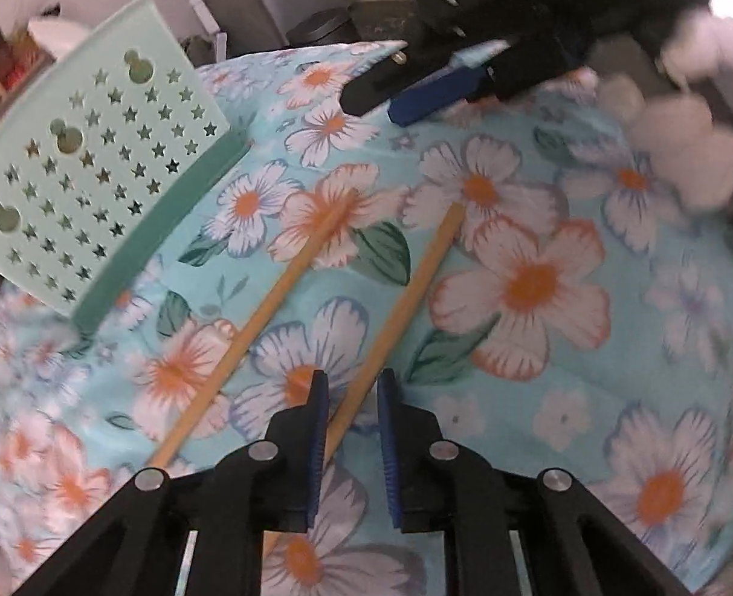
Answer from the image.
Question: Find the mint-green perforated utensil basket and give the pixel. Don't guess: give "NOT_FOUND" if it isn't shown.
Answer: <96, 160>

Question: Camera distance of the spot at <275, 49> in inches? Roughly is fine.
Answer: Around 65 inches.

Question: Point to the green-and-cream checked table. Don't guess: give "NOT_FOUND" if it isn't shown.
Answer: NOT_FOUND

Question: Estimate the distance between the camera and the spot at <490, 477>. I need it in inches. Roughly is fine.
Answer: 3 inches from the camera.

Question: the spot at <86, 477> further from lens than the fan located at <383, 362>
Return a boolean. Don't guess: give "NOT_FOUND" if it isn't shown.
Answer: NOT_FOUND

